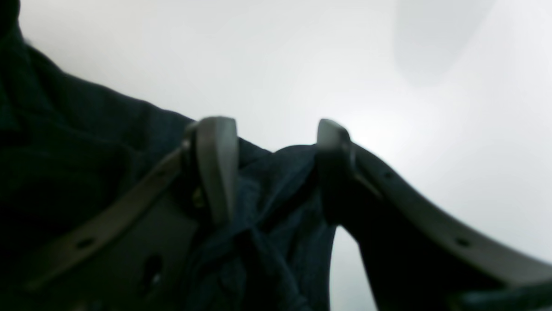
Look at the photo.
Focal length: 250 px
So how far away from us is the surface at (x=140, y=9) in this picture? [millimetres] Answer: 184 mm
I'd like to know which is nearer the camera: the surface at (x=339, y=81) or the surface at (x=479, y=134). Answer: the surface at (x=339, y=81)
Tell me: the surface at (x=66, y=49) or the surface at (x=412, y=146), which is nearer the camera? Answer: the surface at (x=66, y=49)
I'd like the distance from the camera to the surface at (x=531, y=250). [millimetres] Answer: 272 mm
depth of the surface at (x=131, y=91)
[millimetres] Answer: 177 mm
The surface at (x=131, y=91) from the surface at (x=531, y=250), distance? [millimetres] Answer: 419 mm
